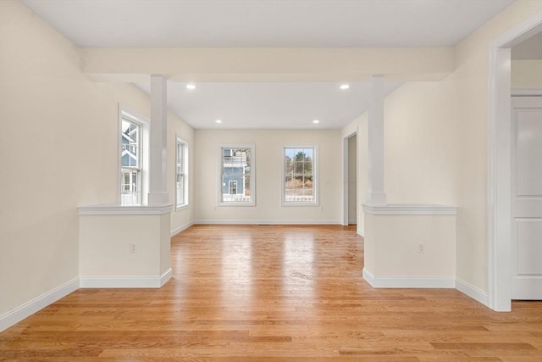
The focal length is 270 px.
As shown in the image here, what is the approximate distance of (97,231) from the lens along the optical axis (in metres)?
3.04

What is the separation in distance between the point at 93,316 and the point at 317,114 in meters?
5.01

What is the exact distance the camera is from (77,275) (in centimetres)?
301

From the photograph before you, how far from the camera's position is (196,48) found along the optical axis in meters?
3.08

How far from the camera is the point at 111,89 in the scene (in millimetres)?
3646

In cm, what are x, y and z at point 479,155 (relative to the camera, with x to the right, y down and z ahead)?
(206, -25, 268)

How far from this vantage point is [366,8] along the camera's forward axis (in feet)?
7.86

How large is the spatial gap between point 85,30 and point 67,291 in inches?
105

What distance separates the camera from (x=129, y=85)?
4.11m

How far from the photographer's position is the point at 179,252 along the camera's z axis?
14.8ft

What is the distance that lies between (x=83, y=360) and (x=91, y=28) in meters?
2.89

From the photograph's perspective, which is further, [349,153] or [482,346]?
[349,153]

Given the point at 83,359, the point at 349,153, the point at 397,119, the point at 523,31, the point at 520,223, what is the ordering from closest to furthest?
the point at 83,359, the point at 523,31, the point at 520,223, the point at 397,119, the point at 349,153

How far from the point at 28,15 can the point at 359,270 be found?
4.39 metres

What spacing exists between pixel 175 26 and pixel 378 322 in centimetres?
327

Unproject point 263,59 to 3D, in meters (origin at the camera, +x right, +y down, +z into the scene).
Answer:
(-0.08, -1.37, 3.08)

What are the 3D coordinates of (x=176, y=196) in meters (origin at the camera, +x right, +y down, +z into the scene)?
(-2.15, 0.35, 6.20)

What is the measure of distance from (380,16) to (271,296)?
9.46ft

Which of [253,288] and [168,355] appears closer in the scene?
[168,355]

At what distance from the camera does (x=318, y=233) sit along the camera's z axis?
6.25 metres

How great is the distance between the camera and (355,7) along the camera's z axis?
2371mm

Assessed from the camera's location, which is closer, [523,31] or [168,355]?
[168,355]

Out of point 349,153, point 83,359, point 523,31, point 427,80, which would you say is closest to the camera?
point 83,359
